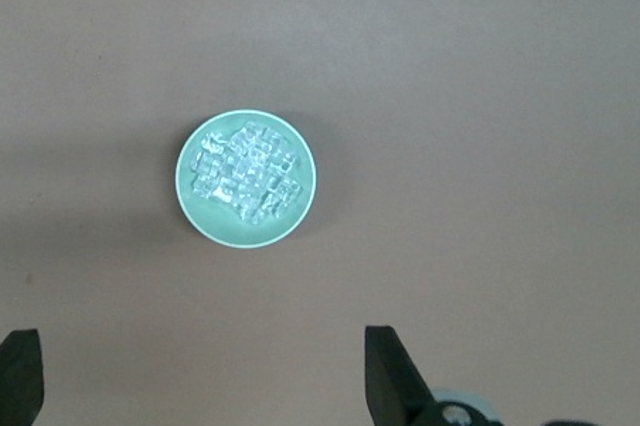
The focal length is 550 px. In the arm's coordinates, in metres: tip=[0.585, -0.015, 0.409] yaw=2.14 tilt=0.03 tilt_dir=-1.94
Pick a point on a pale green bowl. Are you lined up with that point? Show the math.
Pale green bowl: at (247, 180)
Where the gripper would land: (232, 163)
Gap right in the image: about 0.015 m
Gap up in the image: about -0.018 m
Image right, in the arm's axes = (cos(yaw), sin(yaw)) = (cos(2.14), sin(2.14)) = (-0.539, 0.842)
Image up, in the arm's axes = (-sin(yaw), cos(yaw)) = (-0.842, -0.539)
Move = gap right * image right + gap up * image up = 0.015 * (-0.539, 0.842) + (-0.018) * (-0.842, -0.539) = (0.007, 0.022) m
Goal = tip + move = (0.585, -0.015) + (0.007, 0.022) = (0.592, 0.007) m
Length of the move = sqrt(0.007^2 + 0.022^2) = 0.023 m
Lined up (within 0.02 m)? 0.023 >= 0.02, so no
